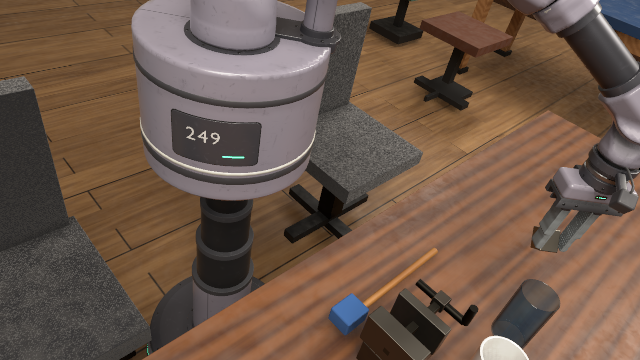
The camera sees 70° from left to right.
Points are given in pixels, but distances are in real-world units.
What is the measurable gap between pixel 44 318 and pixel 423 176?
1.984 meters

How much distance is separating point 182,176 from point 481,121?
2760 millimetres

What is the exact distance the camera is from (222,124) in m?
0.719

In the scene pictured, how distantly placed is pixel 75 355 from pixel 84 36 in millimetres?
2744

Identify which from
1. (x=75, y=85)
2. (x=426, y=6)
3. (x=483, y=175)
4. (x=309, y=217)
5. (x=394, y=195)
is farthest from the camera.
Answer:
(x=426, y=6)

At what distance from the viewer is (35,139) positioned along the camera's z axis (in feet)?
3.448

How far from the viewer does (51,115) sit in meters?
2.419

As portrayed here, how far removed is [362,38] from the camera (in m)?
1.804

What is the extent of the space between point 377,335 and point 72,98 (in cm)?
244.5

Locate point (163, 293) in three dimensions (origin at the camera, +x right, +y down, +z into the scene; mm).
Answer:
(-597, 433, 1734)

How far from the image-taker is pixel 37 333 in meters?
1.018

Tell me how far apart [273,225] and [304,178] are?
0.385 metres

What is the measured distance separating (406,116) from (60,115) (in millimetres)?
2063

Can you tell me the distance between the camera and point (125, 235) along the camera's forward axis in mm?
1909

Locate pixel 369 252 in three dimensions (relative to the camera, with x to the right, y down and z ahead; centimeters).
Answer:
(11.4, 16.7, 104.8)

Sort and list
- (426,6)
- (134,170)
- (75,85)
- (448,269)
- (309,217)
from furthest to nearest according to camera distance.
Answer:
(426,6) > (75,85) > (134,170) > (309,217) > (448,269)

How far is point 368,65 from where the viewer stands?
11.590 feet

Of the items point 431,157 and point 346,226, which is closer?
point 346,226

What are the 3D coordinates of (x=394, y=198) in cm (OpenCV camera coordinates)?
(39.1, 9.7, 238.6)

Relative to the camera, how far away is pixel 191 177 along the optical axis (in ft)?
2.620

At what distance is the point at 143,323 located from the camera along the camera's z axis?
107.9 cm

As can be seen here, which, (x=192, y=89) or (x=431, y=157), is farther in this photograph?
(x=431, y=157)

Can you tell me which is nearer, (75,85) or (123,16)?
(75,85)
